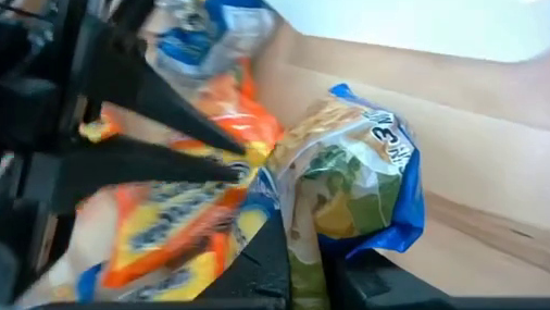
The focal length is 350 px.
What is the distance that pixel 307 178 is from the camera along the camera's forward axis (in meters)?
0.081

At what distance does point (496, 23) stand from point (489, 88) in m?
0.038

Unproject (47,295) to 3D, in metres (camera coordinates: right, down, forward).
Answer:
(-0.204, 0.125, 0.308)

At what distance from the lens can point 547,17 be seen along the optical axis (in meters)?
0.169

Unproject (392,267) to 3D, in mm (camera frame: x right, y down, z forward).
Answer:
(23, 22, 69)

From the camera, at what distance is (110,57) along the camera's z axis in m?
0.142

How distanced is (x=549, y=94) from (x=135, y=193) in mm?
238

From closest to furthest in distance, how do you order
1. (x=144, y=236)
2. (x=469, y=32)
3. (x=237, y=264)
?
(x=237, y=264), (x=469, y=32), (x=144, y=236)

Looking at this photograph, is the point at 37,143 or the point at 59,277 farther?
the point at 59,277

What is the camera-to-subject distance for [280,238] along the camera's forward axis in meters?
0.083

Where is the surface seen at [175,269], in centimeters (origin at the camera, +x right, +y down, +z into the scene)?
(-5.8, 6.7, 20.5)

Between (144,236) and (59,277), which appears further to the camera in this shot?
(59,277)

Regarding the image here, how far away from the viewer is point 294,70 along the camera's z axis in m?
0.256

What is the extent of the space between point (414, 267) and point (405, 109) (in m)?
0.083

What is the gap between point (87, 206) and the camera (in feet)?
1.104

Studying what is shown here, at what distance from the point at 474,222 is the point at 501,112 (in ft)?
0.176

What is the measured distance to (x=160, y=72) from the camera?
28.2 centimetres

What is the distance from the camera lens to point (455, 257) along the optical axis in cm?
14.7

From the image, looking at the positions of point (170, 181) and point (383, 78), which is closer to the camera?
point (170, 181)

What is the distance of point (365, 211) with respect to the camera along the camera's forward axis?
0.253 ft

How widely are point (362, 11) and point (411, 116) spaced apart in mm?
93

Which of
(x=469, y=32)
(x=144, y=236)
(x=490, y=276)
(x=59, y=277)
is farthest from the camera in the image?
(x=59, y=277)

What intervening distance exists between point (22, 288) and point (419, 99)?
0.214 metres
